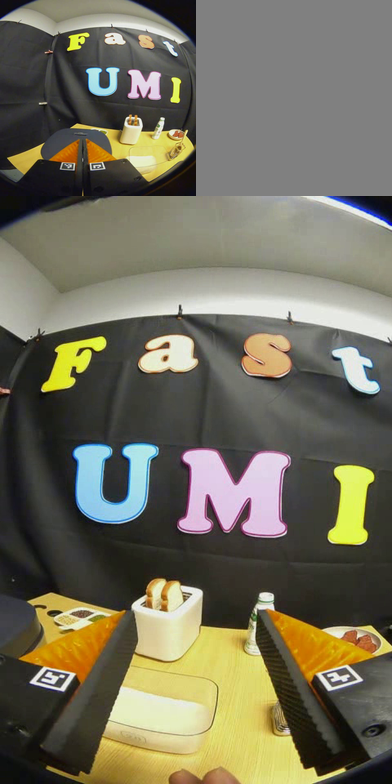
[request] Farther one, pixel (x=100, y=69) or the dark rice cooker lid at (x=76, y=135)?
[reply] pixel (x=100, y=69)
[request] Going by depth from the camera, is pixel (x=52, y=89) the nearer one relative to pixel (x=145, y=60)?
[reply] no
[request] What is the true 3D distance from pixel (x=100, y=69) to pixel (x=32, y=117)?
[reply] 91.2 centimetres
